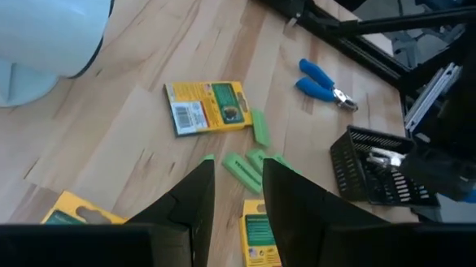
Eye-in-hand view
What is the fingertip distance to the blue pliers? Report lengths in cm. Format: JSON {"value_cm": 39.1}
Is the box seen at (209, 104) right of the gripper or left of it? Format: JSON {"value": "left"}
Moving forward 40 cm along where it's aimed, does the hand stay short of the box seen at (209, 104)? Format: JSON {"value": false}
